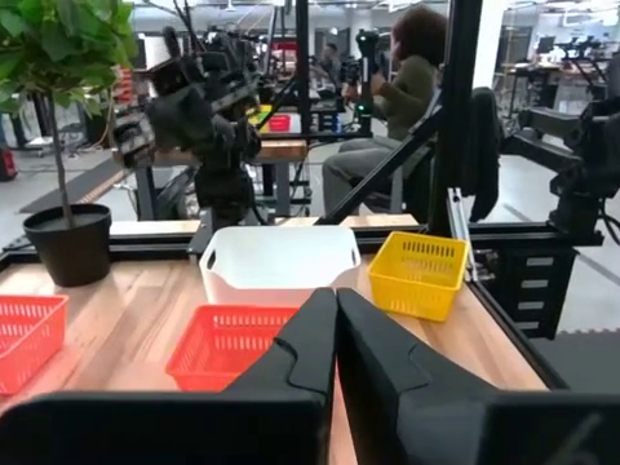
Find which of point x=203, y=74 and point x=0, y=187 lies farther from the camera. point x=0, y=187
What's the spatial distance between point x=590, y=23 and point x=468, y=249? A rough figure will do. 199 inches
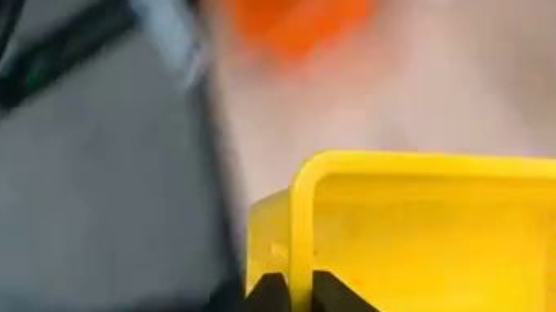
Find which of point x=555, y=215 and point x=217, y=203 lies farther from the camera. point x=217, y=203
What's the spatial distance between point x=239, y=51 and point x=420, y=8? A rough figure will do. 7 inches
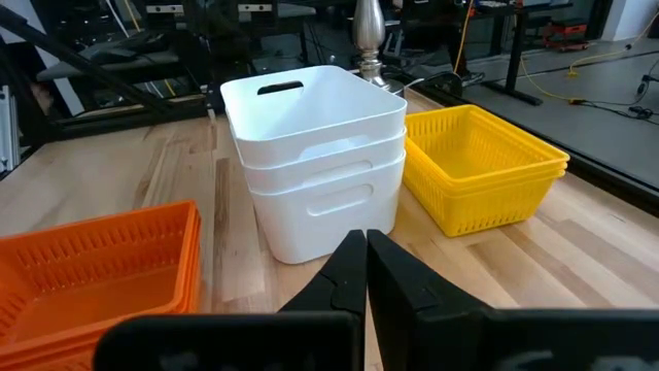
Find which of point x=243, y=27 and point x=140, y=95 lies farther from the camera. point x=140, y=95
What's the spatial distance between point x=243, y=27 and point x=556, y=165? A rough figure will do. 17 inches
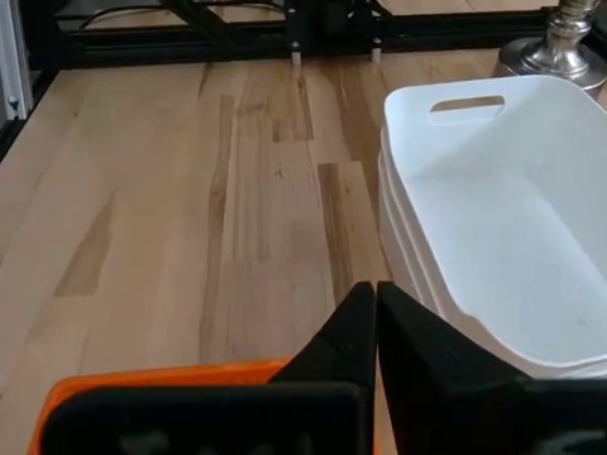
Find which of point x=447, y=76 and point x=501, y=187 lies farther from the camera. point x=447, y=76
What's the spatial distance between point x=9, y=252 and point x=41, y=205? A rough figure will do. 2 inches
